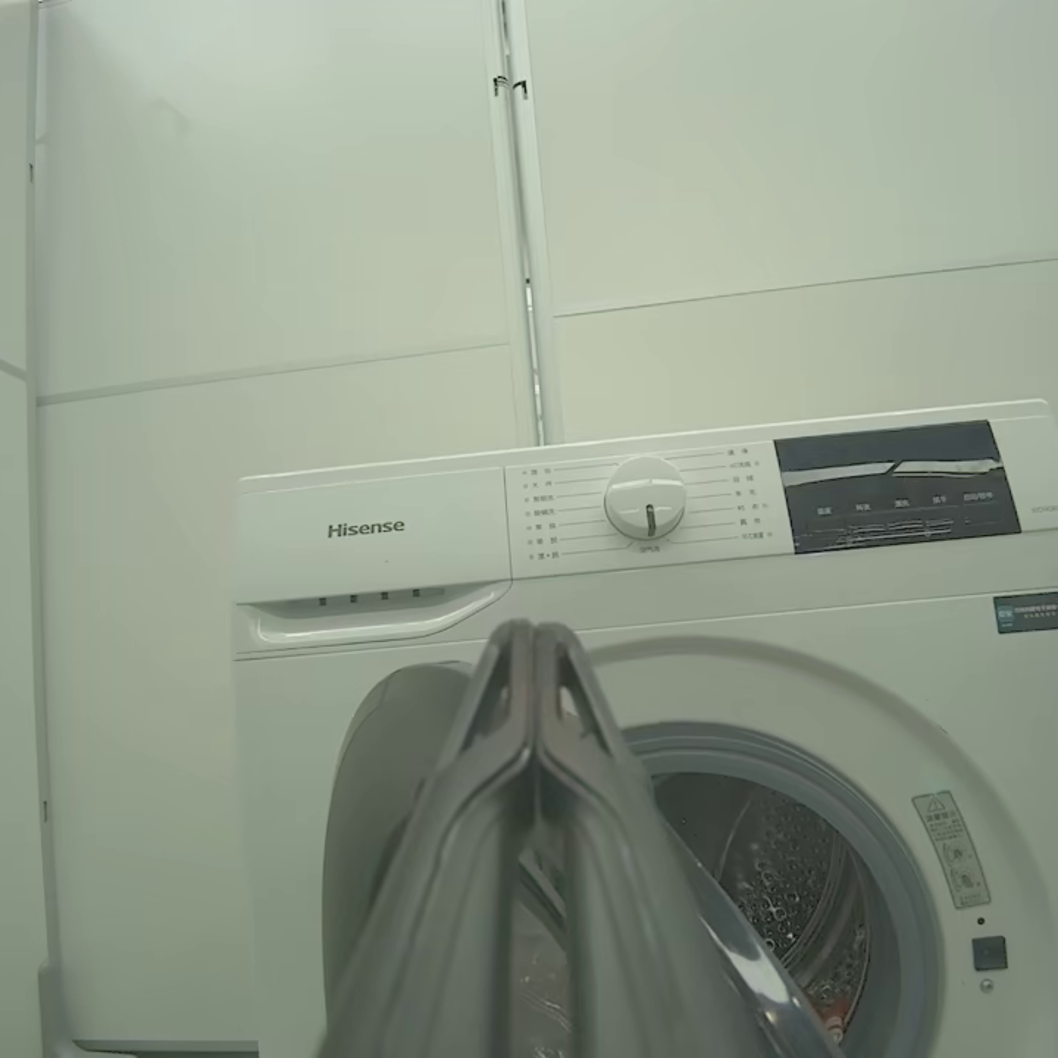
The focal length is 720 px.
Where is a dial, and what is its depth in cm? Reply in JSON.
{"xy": [645, 494], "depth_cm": 42.9}
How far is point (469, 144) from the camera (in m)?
0.992
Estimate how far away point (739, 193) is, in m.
0.950
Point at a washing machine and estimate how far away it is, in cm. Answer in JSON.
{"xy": [816, 578], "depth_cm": 41.9}
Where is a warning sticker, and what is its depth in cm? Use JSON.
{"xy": [947, 828], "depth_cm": 43.0}
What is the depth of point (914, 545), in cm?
41.6
